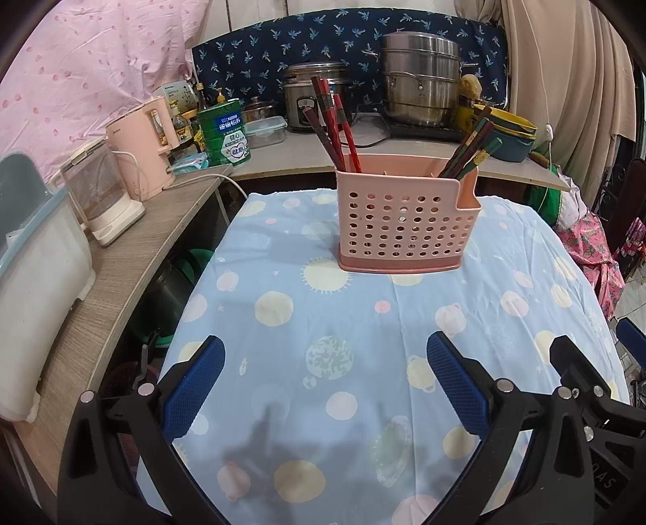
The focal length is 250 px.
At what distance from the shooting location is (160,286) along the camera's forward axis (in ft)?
1.595

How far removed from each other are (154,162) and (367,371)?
0.650 meters

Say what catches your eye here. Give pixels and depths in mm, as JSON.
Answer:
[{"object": "pink perforated utensil caddy", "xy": [406, 218], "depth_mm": 273}, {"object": "worktop", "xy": [331, 323], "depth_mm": 282}]

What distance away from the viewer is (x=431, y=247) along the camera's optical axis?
0.998 ft

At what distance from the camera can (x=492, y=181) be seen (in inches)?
25.02

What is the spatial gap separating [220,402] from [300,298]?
0.527 ft

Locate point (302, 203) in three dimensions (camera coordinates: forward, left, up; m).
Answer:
(0.471, 0.041, 0.113)

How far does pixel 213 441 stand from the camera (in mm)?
185

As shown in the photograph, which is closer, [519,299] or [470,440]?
[470,440]

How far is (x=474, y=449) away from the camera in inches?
6.16

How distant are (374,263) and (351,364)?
0.142 metres

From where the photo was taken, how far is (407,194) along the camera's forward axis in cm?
25.0

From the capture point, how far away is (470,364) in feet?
0.234

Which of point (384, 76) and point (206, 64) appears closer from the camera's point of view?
point (384, 76)

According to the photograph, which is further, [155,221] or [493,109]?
[493,109]

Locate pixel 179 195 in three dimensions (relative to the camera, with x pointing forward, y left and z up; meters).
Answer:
(0.490, 0.332, 0.153)

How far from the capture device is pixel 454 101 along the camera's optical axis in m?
0.605

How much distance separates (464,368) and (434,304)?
236mm
